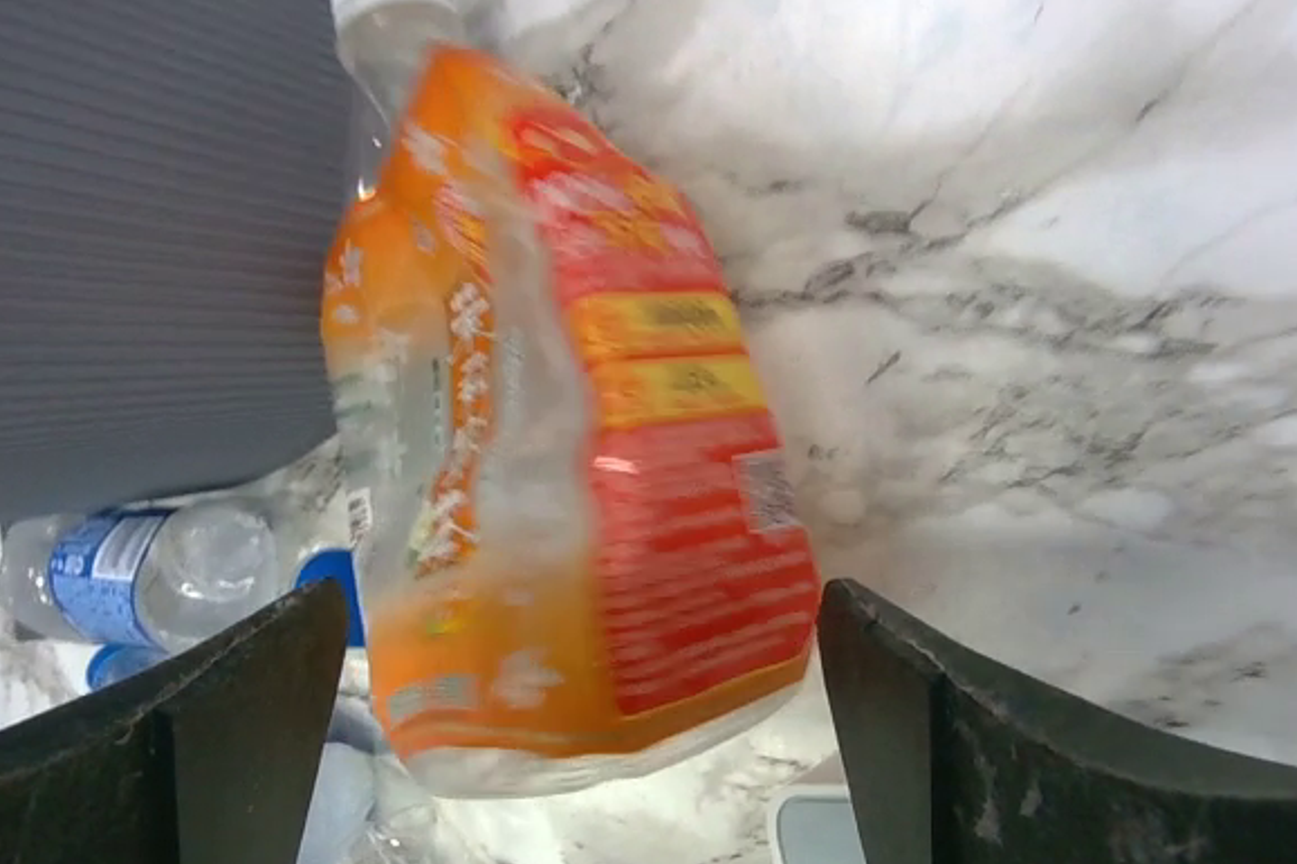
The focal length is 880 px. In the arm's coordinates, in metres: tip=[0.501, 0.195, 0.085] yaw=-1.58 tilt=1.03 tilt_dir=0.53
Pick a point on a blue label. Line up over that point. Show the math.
Blue label: pixel (95, 564)
Spot straight below the gripper: (578, 602)
Gap right in the picture ~ -0.251 m
Gap up in the picture ~ -0.012 m (measured parallel to the ground, though from here the point appears above the landing spot)
Picture right, in the arm's axes = (cos(yaw), sin(yaw)) = (cos(-1.58), sin(-1.58)) = (-0.009, -1.000)
Picture up, in the arm's axes = (-sin(yaw), cos(yaw)) = (1.000, -0.009)
Move = gap right * picture right + gap up * picture up = -0.251 * (-0.009, -1.000) + (-0.012) * (1.000, -0.009) = (-0.010, 0.251) m
Goal = tip + move = (0.501, 0.195) + (-0.010, 0.251) = (0.491, 0.446) m
Length of the move = sqrt((-0.010)**2 + 0.251**2) = 0.251 m
Already lined up (within 0.02 m)? 0.251 >= 0.02, so no
